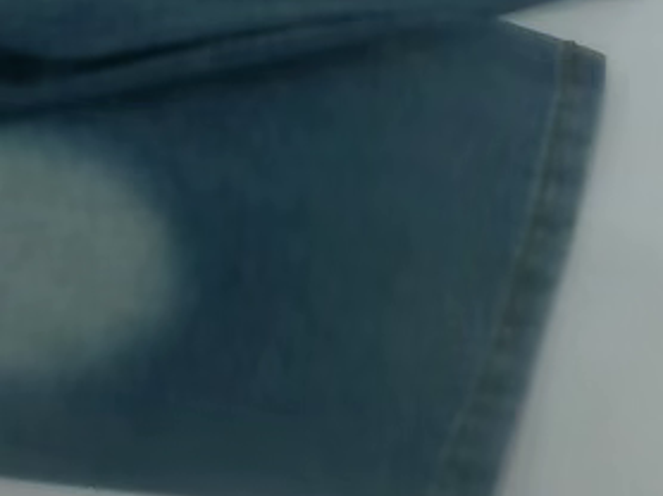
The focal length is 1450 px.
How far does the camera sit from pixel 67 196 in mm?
495

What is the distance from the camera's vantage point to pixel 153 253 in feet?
1.57

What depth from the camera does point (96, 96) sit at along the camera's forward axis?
0.51 meters

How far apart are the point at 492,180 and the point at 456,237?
25mm

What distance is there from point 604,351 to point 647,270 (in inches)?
1.27

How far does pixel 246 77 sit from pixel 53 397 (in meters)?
0.14

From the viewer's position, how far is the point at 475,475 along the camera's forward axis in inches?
16.90

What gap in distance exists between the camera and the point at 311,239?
477 mm

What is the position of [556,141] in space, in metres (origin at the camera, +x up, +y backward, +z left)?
(0.036, -0.490, -0.076)

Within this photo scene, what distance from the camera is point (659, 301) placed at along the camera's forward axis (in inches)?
17.94

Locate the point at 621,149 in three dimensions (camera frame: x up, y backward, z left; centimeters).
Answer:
(3.3, -48.6, -9.6)

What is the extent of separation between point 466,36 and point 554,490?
0.17 meters

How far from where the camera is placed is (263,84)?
1.681ft

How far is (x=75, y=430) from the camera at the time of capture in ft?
1.47

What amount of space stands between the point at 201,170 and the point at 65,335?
75 mm

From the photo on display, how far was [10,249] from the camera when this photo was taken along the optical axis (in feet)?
1.59

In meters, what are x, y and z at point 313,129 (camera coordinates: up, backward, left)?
(0.041, -0.501, 0.006)

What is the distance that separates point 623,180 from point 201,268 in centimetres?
14.1
